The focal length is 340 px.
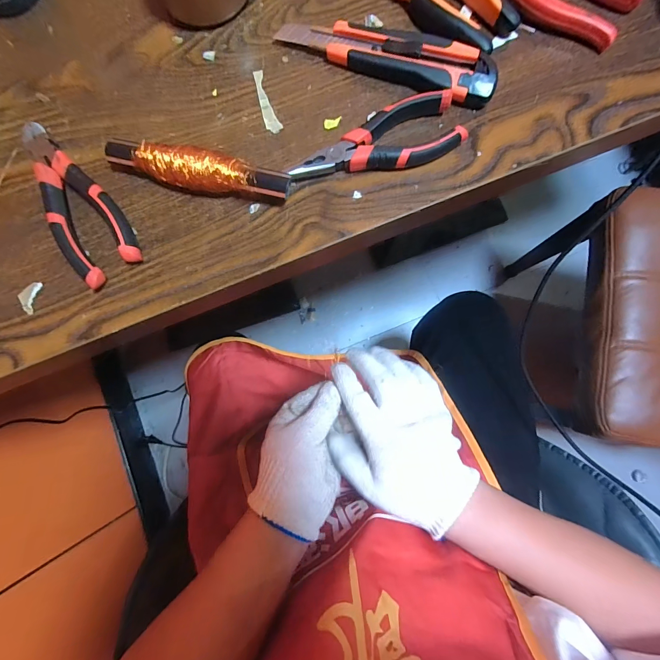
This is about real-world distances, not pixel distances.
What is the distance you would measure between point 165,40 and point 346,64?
16.5 cm

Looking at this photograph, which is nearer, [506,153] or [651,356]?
[506,153]

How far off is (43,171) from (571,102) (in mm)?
438

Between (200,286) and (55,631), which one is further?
(55,631)

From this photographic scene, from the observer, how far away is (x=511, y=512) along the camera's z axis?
0.319 metres

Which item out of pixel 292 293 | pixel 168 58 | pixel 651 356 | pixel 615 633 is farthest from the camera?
pixel 292 293

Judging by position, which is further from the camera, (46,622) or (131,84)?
(46,622)

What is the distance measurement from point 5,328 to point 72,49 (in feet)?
0.844

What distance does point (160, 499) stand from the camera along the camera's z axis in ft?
3.139

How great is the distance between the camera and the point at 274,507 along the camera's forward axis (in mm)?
287

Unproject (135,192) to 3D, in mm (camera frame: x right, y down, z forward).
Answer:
(-166, -118, 291)

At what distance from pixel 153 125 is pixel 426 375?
34.9 centimetres

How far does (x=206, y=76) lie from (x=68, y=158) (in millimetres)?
137

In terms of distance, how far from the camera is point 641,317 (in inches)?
22.04

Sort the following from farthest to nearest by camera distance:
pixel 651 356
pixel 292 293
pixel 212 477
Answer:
pixel 292 293
pixel 651 356
pixel 212 477

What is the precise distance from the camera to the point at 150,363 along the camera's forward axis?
3.488 feet

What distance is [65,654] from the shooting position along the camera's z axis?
597mm

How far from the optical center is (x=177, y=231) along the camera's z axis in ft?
0.938

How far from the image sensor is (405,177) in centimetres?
28.4

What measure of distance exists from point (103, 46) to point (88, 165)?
115 mm

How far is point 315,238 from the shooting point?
0.281 metres

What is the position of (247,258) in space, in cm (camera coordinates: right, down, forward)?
(-6.8, -5.9, 28.1)

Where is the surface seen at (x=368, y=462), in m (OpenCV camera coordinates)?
(0.037, 0.129, 0.329)
